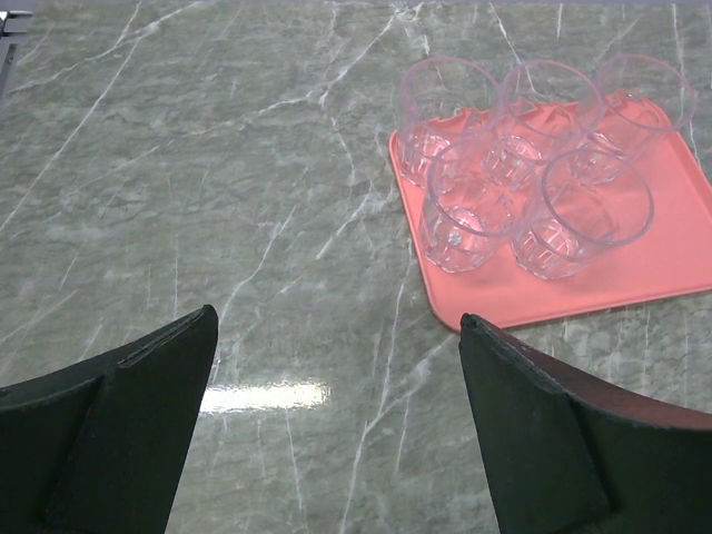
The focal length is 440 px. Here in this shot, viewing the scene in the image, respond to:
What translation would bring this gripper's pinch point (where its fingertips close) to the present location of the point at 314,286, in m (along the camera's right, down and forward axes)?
(-0.029, -0.003, 0.228)

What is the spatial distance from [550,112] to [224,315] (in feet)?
1.285

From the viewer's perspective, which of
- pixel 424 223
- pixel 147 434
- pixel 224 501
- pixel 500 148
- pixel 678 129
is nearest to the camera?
pixel 147 434

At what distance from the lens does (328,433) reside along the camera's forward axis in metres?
0.332

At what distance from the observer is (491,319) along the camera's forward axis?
0.371 metres

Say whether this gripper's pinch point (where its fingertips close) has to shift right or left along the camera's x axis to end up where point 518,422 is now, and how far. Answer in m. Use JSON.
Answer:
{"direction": "right", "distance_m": 0.042}

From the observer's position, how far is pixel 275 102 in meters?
0.455

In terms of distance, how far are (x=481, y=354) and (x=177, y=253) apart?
1.067 feet

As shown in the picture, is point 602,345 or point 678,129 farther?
point 678,129

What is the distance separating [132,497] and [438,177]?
1.147 feet

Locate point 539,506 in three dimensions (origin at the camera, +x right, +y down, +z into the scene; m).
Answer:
(0.036, 0.047, 0.085)

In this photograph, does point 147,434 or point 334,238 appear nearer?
point 147,434

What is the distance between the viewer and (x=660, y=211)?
1.385ft

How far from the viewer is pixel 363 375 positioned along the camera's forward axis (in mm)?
350

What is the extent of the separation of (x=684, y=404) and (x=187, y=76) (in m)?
0.562

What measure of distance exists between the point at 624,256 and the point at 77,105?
0.559m

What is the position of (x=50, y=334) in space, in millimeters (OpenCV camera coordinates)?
(-247, 52, 350)

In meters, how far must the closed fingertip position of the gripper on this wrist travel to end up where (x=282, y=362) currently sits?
0.216

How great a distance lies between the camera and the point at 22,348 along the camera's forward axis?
1.131ft

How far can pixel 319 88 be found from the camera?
0.466 meters

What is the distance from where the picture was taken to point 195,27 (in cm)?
49.2

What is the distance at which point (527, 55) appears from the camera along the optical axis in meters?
0.502

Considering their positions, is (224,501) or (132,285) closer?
(224,501)

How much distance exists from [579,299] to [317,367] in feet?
0.772

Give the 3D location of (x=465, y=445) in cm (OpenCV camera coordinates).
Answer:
(8.6, 13.5, 33.3)

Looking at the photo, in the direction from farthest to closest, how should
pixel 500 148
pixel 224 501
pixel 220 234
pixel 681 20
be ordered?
pixel 681 20, pixel 500 148, pixel 220 234, pixel 224 501

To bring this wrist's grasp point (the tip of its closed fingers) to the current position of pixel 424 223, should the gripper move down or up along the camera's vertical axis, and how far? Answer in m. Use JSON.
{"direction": "up", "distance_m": 0.056}
